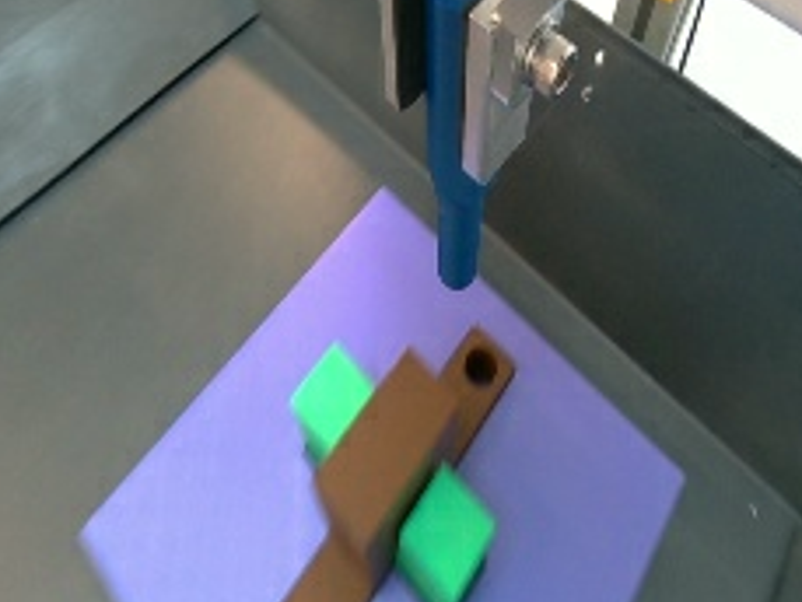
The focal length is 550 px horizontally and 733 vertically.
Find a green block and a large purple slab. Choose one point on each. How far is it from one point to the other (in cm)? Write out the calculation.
Green block: pixel (446, 540), depth ≈ 23.1 cm
Large purple slab: pixel (197, 547), depth ≈ 27.8 cm
Difference across the image ≈ 12.8 cm
Depth difference = 27.8 - 23.1 = 4.7 cm
Distance = sqrt(difference across the image^2 + depth difference^2) = sqrt(12.8^2 + 4.7^2) = 13.6 cm
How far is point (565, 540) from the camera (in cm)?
28.4
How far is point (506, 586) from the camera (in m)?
0.274
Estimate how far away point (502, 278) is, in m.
0.416
